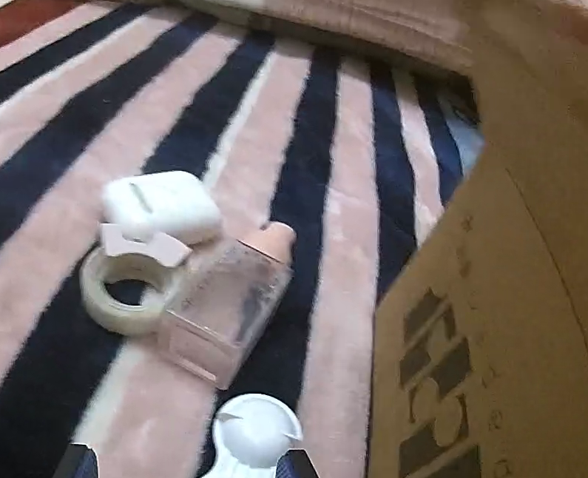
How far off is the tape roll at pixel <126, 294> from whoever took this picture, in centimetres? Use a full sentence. The distance between the lens and the tape roll at pixel <126, 294> is 17.5 centimetres.
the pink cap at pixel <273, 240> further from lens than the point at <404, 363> Yes.
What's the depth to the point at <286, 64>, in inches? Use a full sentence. The range from the camera to the point at <286, 64> is 17.0 inches.
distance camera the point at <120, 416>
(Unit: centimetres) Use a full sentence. Relative to the camera, the point at <120, 416> sits at a depth of 13.8 centimetres.
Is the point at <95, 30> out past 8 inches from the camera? Yes.
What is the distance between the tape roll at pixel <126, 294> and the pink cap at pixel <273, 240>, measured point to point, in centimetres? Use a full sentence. distance from the tape roll at pixel <126, 294> to the pink cap at pixel <273, 240> is roughly 7.0 centimetres
